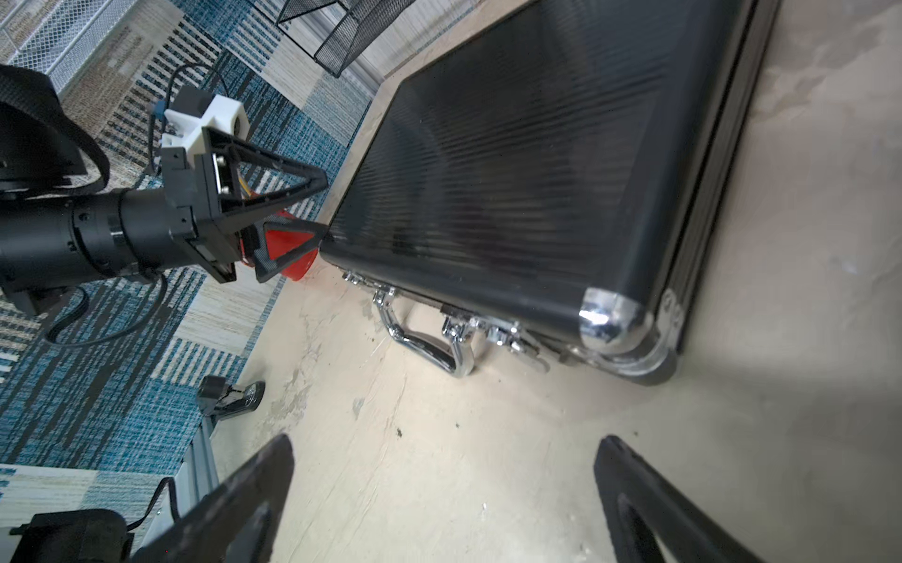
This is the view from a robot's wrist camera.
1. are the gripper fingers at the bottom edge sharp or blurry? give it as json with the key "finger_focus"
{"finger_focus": "blurry"}
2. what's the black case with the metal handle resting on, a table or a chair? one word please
table
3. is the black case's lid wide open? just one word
no
4. Distance the end effector must still advance to draw even with the chrome cap at pixel (610, 317)?
19 millimeters.
